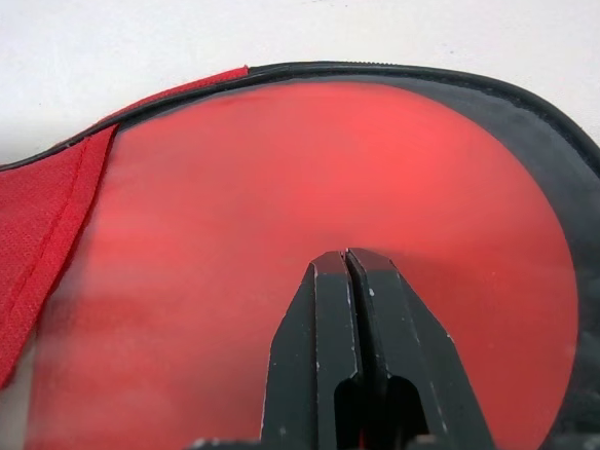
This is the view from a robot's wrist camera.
depth of the spot at pixel [167, 400]
(Unit: mm) Format: JSON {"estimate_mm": 98}
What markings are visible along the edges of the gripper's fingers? The edges show small pale scuffs and chips.
how far past the spot at pixel [358, 266] is the spot at pixel [26, 71], depth-wise
(Unit: mm) Format: JSON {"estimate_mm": 114}
So how far away from us is the table tennis paddle at [280, 201] in this picture, in mm? Format: JSON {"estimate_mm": 120}
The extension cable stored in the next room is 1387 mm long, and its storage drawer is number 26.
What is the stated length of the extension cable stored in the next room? The extension cable is stated to be 1387 mm long.
Which is nearer to us in this shot, the spot at pixel [72, 184] or the spot at pixel [381, 321]? Format: JSON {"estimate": "spot at pixel [381, 321]"}
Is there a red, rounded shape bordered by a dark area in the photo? Yes, there is.
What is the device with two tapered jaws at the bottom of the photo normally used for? It is normally used for grasping and holding objects.
